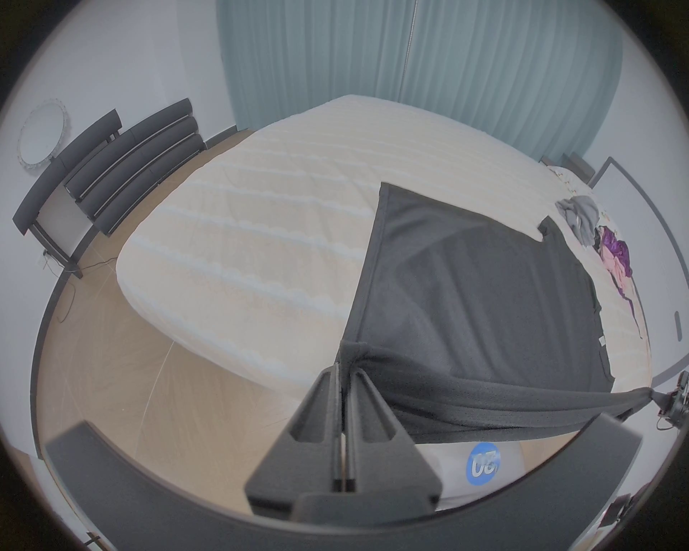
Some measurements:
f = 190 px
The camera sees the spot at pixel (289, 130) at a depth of 458mm.
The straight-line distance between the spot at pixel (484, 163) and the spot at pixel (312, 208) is 611mm.
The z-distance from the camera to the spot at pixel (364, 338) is 178mm.
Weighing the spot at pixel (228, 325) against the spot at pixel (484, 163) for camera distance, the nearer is the spot at pixel (228, 325).
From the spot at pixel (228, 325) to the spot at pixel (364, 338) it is 145mm.
